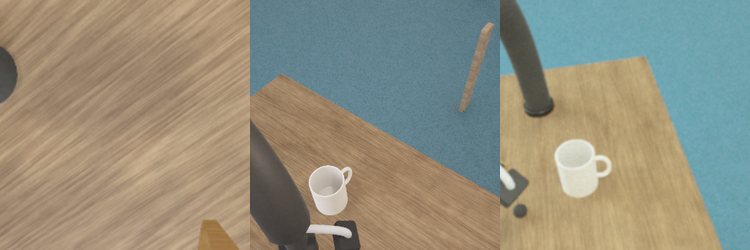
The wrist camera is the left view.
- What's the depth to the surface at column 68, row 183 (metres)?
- 0.27 metres or so.
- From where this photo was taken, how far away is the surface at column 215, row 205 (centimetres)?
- I'd say 28 centimetres.
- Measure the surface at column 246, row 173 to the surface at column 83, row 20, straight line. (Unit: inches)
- That's roughly 5 inches.
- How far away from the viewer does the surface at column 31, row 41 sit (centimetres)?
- It's about 23 centimetres away.
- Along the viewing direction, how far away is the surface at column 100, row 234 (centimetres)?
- Depth: 29 centimetres.
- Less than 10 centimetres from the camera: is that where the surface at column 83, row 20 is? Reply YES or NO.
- NO.
